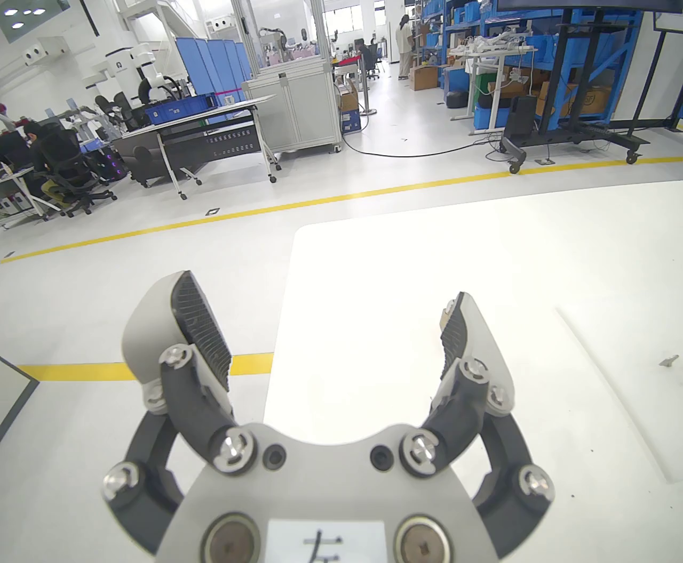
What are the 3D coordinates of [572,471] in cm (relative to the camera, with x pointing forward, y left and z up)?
(20.0, -21.0, -16.5)

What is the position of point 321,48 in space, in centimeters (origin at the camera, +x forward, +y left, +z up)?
(239.5, 9.7, 230.4)

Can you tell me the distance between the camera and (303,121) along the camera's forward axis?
2798 millimetres

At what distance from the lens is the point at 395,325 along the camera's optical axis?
33.3cm

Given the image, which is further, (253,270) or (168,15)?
(168,15)

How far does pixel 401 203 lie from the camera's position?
189.3cm

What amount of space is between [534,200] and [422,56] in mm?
7353

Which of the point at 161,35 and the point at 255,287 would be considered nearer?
the point at 255,287

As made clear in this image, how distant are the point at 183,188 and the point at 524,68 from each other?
3.919 m

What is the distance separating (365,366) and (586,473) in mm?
219

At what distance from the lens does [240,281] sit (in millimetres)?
1553

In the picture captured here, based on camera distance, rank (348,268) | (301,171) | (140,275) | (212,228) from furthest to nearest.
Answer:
(301,171) > (212,228) > (140,275) > (348,268)

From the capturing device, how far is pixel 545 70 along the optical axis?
2.172 m

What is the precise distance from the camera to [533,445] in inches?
8.65

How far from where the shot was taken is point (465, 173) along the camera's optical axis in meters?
2.065

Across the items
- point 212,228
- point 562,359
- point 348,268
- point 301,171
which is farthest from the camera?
point 301,171

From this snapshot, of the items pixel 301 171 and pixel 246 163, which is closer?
pixel 301 171

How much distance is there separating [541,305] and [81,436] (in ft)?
5.452

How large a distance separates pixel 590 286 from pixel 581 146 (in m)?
2.809

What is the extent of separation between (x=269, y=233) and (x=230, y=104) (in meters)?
1.475

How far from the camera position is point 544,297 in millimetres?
322

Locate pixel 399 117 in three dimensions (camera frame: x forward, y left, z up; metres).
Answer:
(3.670, -1.009, 2.432)

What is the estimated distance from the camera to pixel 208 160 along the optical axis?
103.43 inches
